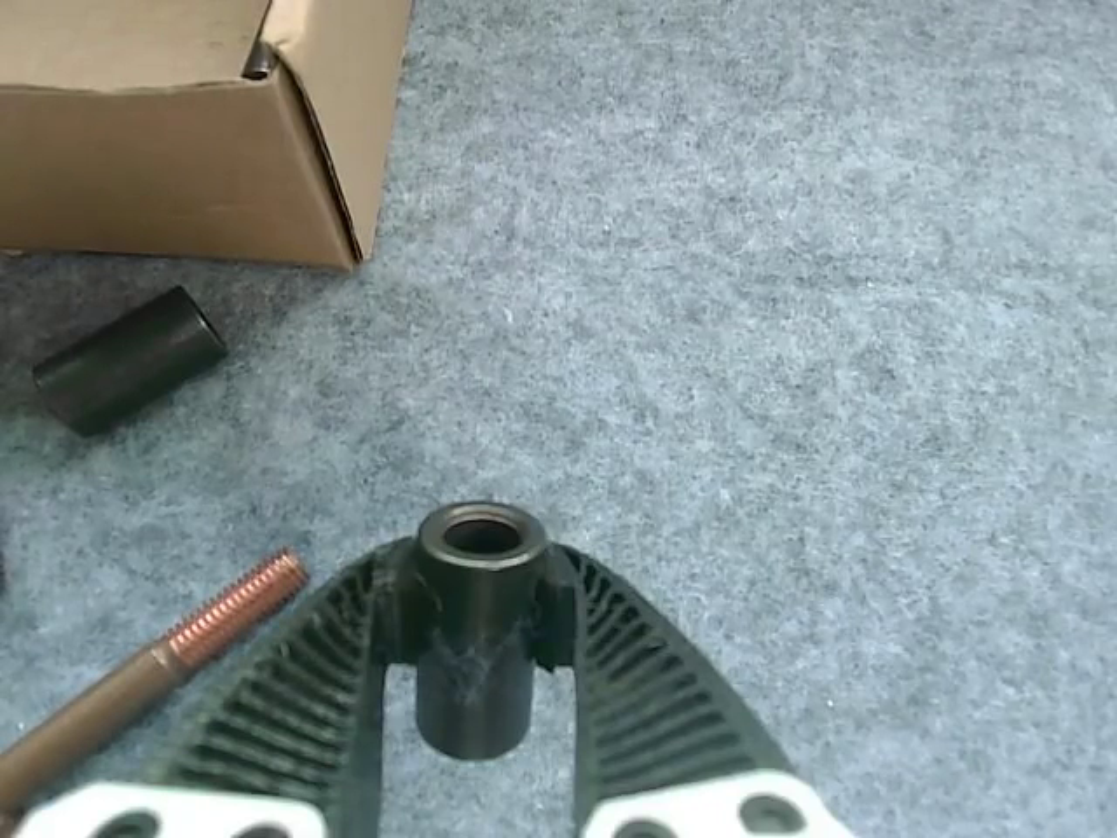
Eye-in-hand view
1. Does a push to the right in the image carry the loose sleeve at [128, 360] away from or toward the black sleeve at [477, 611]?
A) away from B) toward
B)
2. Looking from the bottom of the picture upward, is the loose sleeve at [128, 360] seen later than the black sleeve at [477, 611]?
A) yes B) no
A)
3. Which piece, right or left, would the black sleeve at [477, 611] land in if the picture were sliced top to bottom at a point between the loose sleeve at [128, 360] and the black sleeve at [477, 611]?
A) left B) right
B)
